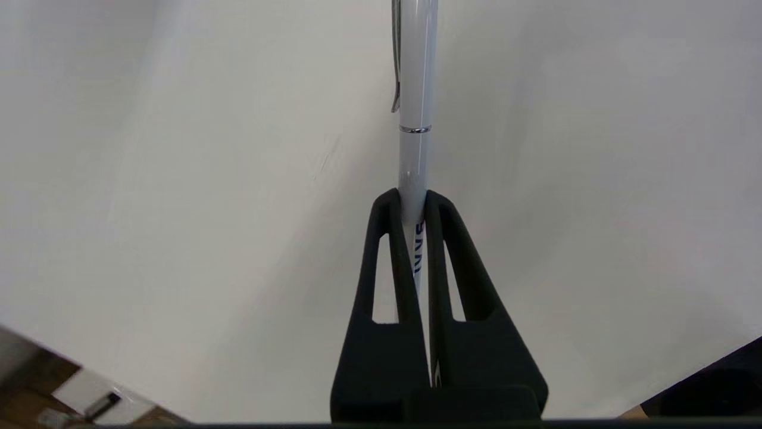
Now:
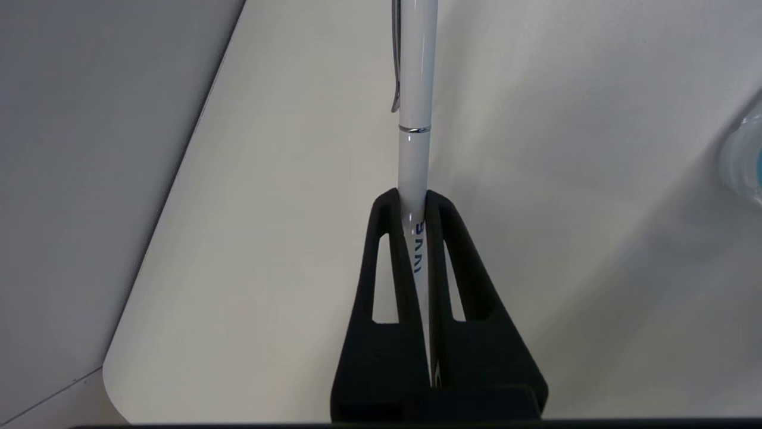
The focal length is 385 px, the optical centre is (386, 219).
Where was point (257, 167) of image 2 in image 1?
out of view
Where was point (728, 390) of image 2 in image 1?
[155, 50]
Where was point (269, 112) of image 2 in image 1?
out of view
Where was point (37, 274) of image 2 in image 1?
out of view
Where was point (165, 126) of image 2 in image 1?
out of view
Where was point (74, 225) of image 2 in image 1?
out of view
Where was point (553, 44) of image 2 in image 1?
out of view
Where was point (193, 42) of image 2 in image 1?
out of view
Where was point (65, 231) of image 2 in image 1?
out of view
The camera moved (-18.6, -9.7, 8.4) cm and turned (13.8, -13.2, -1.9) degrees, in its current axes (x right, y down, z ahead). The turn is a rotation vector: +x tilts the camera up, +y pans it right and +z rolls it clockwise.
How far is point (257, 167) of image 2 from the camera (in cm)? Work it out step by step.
Same point in image 1: out of view, so can't triangulate
Depth by eye ≈ 18.5 cm
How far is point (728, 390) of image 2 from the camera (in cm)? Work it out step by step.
Same point in image 1: (155, 50)
Lens distortion: small
Without the rotation = (155, 50) rotated by (-13.8, 13.2, 1.9) degrees = (277, 158)
Disparity in x = 277 - 728 = -451 px
Pixels from centre = 277 - 386 = -109 px
Depth = (focal length * move right - pixels from centre * move ahead) / disparity = (385 * (-18.6) - (-109) * 8.4) / (-451) = (-7161 - (-915.6)) / (-451) = -6245.4 / (-451) = 13.8 cm
